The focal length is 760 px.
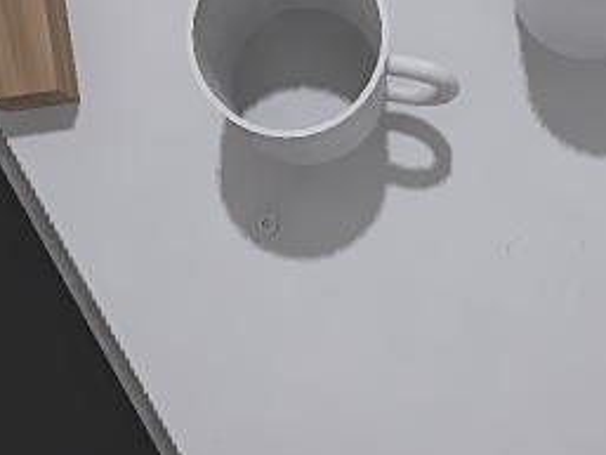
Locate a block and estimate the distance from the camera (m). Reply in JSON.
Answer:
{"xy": [20, 36], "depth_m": 0.425}

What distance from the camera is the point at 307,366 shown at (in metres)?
0.433

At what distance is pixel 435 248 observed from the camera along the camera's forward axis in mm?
429

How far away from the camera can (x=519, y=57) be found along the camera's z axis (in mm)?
429

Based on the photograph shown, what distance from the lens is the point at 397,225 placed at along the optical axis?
0.431 metres

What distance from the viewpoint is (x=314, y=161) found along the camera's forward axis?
1.395 feet

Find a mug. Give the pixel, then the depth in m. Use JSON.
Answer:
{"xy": [300, 48], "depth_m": 0.437}

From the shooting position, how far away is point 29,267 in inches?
40.74

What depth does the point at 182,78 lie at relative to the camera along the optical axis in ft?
1.468
